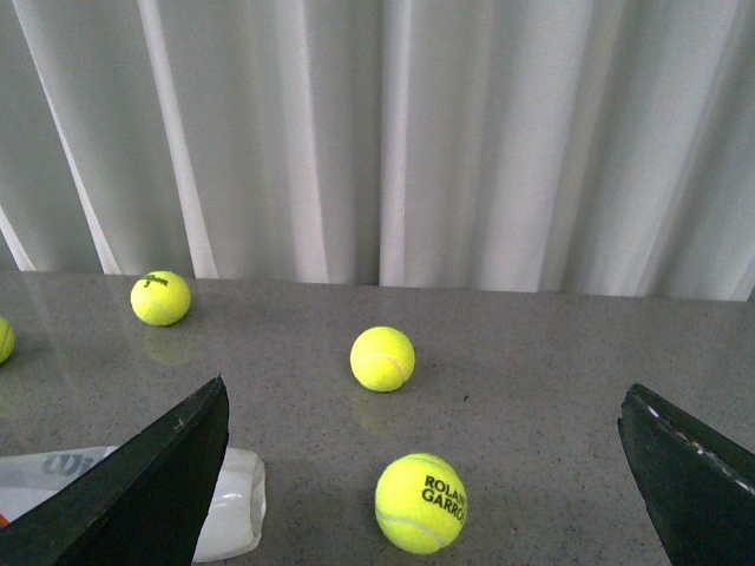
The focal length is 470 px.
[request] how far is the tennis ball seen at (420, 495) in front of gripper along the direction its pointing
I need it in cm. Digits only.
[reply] 13.2
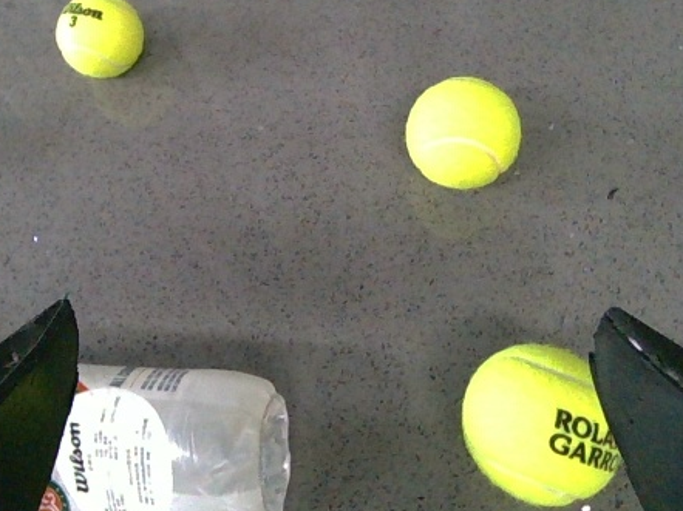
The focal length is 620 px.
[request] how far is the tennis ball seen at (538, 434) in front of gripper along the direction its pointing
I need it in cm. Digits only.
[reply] 8.9
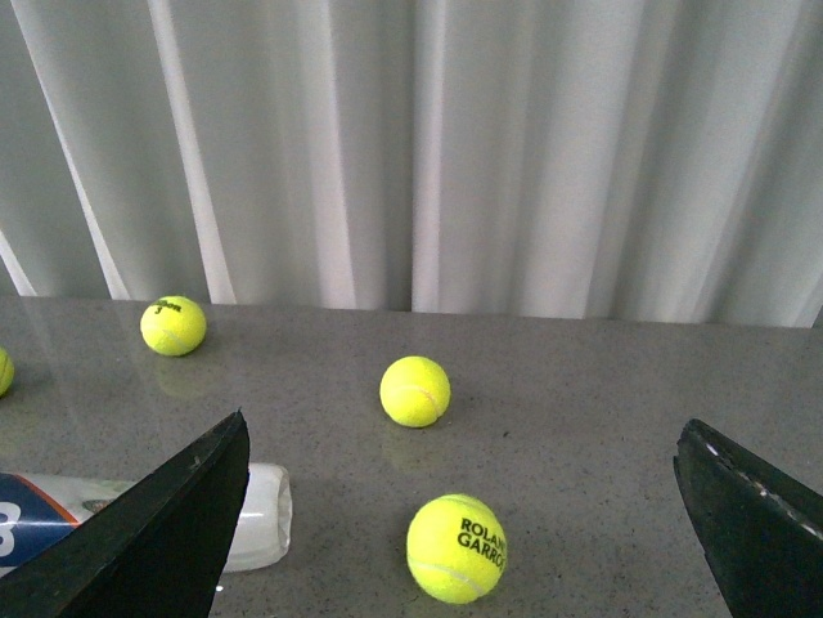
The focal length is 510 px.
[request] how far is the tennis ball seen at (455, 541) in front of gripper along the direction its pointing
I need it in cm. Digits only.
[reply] 13.3
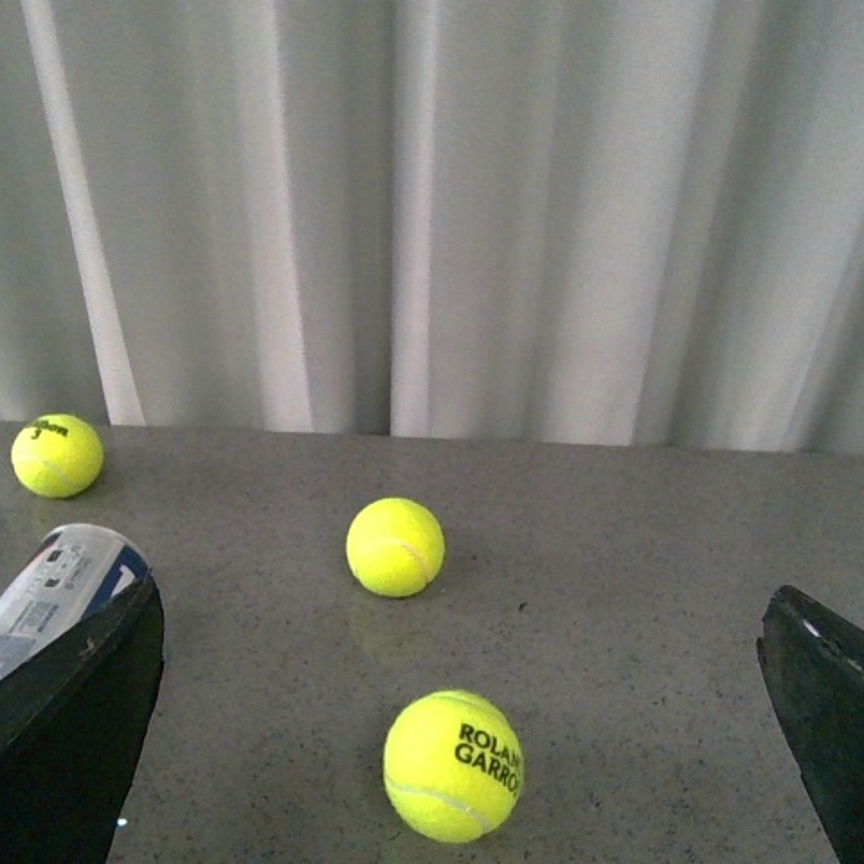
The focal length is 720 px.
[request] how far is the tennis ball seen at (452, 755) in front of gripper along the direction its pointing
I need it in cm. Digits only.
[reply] 13.3
